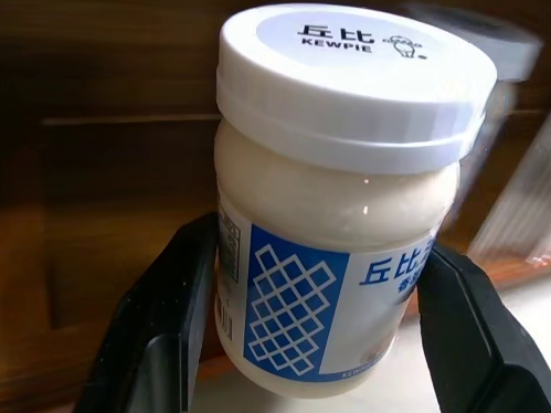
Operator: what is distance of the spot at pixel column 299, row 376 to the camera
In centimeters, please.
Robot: Close to 10.4cm.
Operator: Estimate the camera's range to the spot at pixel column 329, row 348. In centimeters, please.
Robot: It's roughly 9.6cm from the lens.
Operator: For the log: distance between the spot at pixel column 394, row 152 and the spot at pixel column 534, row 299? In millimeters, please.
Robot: It's about 172mm.
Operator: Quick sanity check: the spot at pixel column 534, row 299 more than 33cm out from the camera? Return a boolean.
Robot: False
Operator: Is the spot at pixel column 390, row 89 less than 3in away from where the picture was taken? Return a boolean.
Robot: True
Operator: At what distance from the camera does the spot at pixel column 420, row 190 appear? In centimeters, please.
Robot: 7.5cm, roughly.
